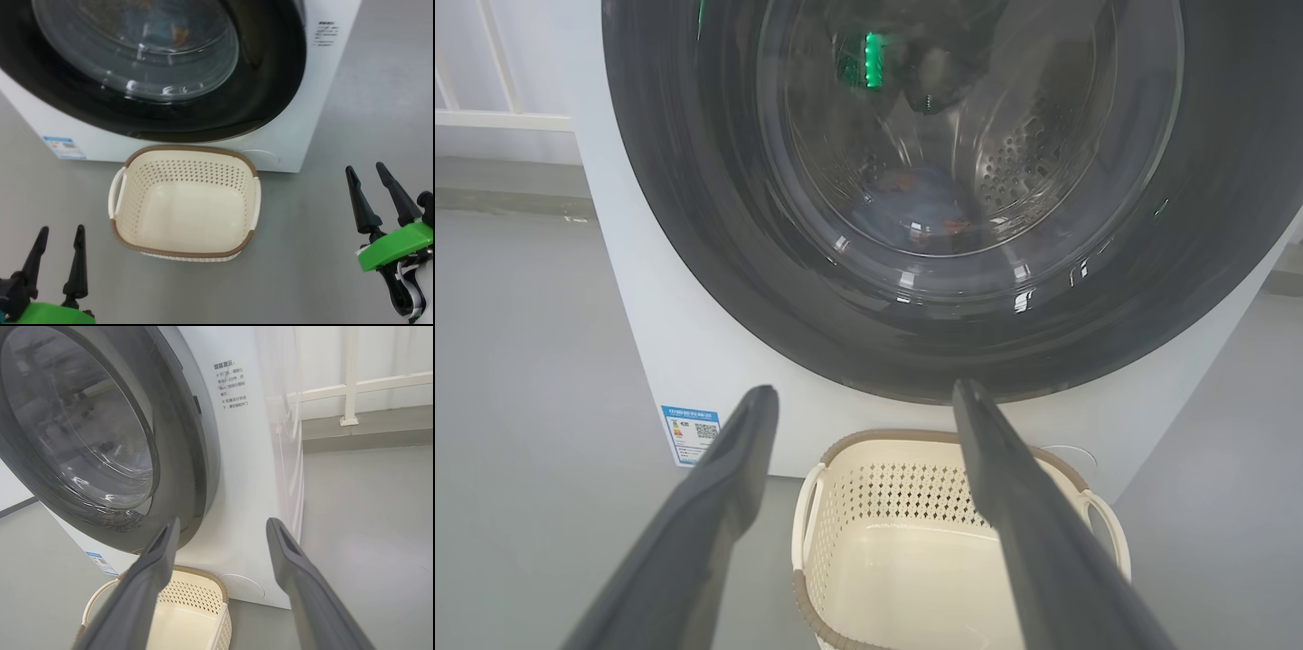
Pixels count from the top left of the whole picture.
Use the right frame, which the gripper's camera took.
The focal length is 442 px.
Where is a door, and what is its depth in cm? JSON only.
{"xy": [1250, 226], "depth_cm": 31.1}
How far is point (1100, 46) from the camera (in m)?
0.29
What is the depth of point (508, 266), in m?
0.98
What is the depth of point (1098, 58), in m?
0.30
